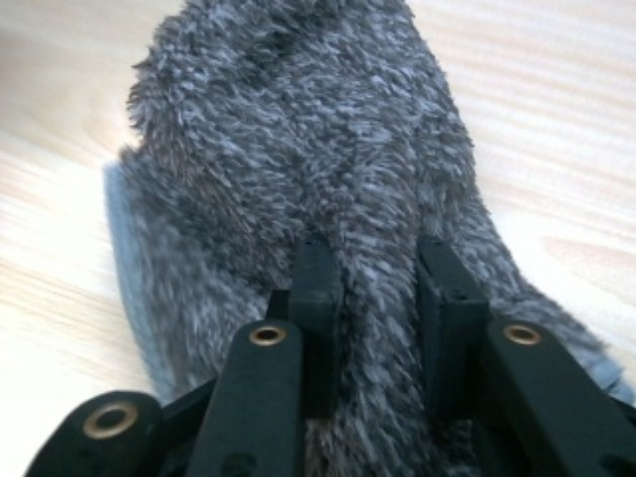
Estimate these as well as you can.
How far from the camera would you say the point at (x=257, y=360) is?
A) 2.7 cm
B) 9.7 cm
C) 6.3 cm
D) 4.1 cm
C
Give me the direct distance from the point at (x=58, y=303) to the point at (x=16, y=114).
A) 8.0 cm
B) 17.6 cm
A
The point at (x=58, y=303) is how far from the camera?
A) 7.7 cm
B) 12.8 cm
B
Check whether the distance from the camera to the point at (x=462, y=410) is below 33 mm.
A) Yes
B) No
B
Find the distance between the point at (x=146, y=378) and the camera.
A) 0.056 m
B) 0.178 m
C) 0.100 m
C
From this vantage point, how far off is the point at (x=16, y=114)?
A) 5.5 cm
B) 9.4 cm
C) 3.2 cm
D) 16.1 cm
D
